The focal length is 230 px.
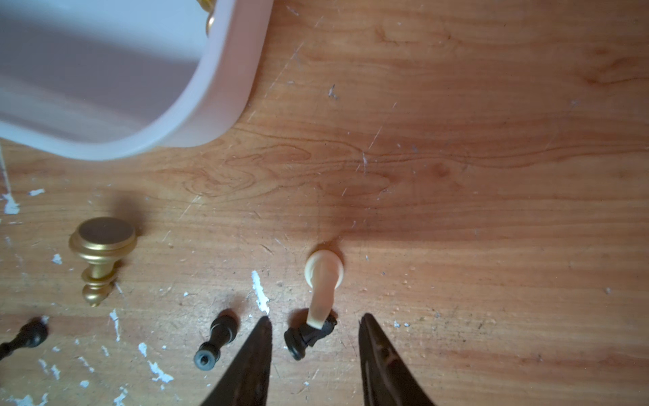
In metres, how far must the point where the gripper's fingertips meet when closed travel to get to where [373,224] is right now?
0.07

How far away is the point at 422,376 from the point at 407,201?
111mm

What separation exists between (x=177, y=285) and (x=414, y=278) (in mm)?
157

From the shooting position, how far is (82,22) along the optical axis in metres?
0.14

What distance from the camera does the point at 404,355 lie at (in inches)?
5.98

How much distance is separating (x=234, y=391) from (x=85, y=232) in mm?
129

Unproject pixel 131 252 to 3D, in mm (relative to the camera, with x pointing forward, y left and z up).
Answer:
(153, 124, -34)

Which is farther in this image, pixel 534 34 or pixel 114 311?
pixel 114 311

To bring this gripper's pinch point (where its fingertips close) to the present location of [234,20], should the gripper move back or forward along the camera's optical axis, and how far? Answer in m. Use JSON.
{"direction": "back", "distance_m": 0.017}

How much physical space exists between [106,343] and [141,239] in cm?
7.6

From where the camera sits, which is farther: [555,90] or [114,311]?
[114,311]

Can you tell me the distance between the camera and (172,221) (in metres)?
0.15

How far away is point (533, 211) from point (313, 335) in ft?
0.51

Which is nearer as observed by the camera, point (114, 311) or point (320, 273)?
point (320, 273)

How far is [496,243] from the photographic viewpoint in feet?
0.47

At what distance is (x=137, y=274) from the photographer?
154 mm

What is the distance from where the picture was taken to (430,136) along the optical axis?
0.14 m

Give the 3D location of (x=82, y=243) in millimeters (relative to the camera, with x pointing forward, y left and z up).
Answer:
(124, 128, -23)

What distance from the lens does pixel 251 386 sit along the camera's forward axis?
0.07 meters

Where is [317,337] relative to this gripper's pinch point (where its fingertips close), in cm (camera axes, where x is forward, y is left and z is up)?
(4.9, 0.1, -3.1)

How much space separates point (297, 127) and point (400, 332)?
0.14 m

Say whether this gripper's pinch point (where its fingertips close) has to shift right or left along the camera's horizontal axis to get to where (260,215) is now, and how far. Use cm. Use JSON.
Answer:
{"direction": "left", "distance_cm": 3.8}

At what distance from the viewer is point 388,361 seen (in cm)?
7.0

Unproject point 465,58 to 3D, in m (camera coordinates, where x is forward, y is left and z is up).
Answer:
(0.135, -0.088, 0.077)

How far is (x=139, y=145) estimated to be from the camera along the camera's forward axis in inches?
3.11
